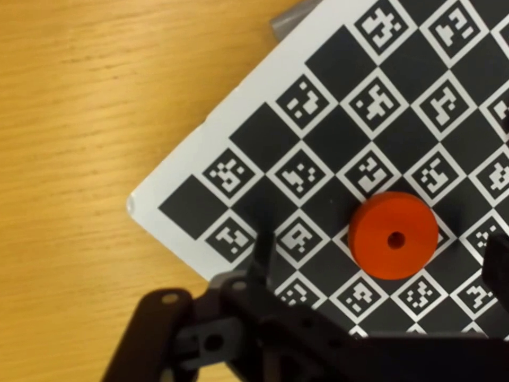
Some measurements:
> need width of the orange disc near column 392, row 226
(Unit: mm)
37 millimeters
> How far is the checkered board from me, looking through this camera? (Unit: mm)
152 millimeters
